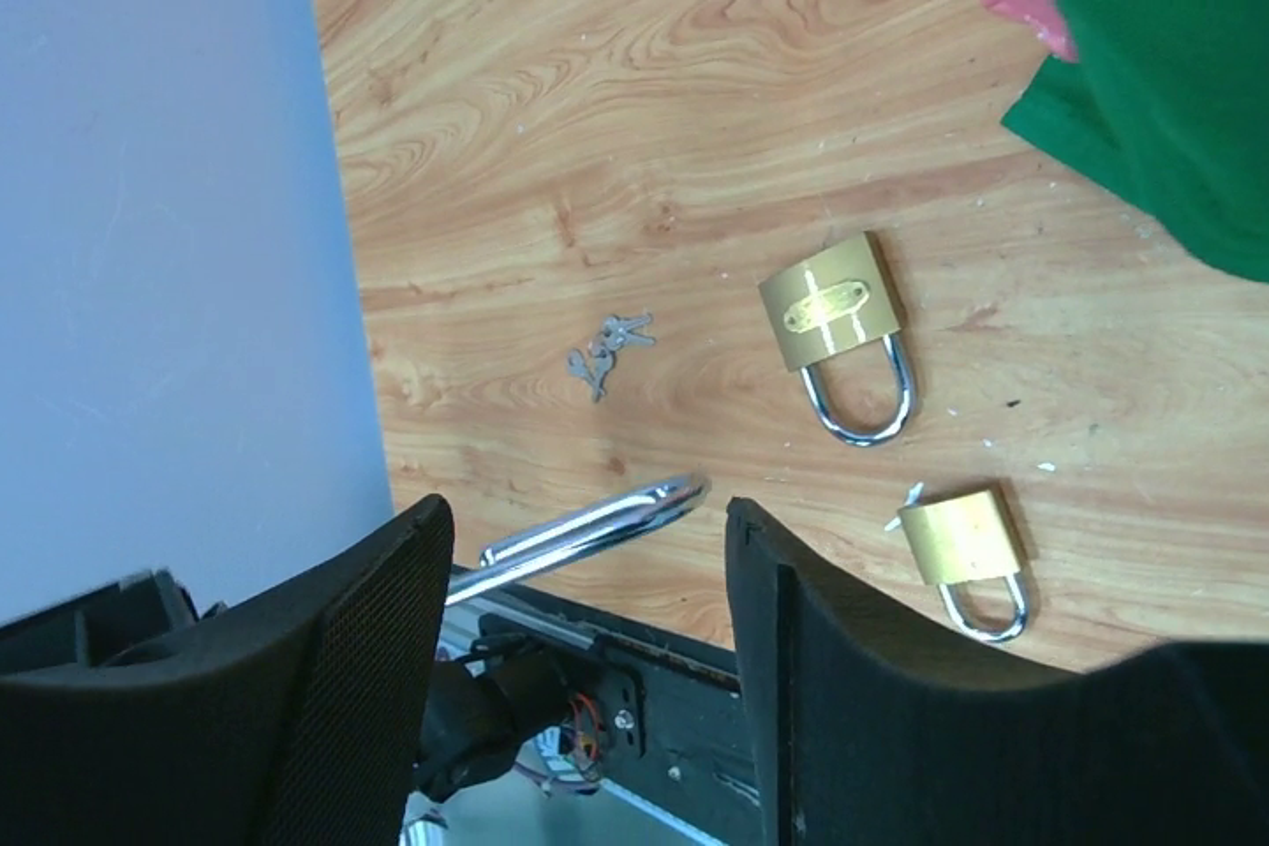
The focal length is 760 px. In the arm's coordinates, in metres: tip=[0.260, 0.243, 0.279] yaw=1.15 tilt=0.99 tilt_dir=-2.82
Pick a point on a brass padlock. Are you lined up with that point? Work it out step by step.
Brass padlock: pixel (827, 298)
Where the gripper would land if lowered vertically: (1042, 381)
Error right in the image: about -0.096 m
Error up in the image: about 0.033 m
Image right, in the arm's axes = (cos(yaw), sin(yaw)) = (cos(1.15), sin(1.15)) = (0.408, 0.913)
Image up, in the arm's axes = (-sin(yaw), cos(yaw)) = (-0.913, 0.408)
Move = error right * image right + error up * image up = -0.096 * (0.408, 0.913) + 0.033 * (-0.913, 0.408) = (-0.069, -0.074) m
Goal = tip + move = (0.260, 0.243) + (-0.069, -0.074) = (0.191, 0.169) m
Distance to move = sqrt((-0.069)^2 + (-0.074)^2) = 0.101 m
Lined up (within 0.02 m)? 0.101 >= 0.02, so no
